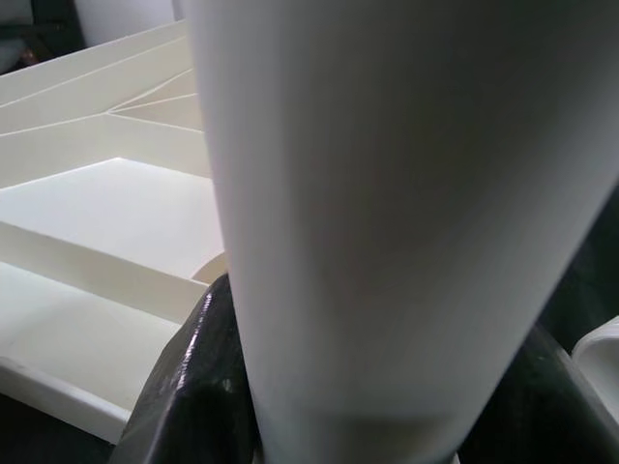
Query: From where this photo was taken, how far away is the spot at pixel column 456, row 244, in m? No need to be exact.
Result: 0.05
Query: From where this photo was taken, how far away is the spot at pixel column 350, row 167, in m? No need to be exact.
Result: 0.05
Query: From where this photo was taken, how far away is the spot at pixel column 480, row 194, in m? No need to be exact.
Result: 0.05
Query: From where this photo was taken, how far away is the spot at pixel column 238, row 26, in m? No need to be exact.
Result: 0.04
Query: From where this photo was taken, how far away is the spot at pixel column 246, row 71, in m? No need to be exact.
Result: 0.05
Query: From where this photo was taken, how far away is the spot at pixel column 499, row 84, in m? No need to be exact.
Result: 0.04
